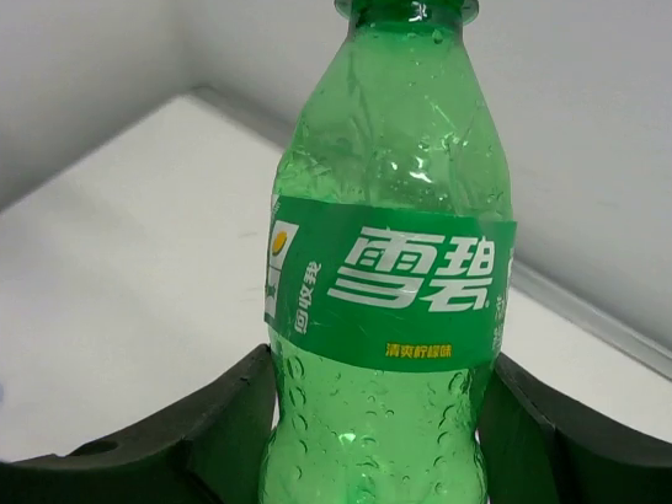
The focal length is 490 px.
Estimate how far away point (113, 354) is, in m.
0.568
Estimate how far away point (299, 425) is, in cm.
11.3
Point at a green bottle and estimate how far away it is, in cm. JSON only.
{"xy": [393, 237], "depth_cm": 9.4}
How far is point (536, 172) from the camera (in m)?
0.622
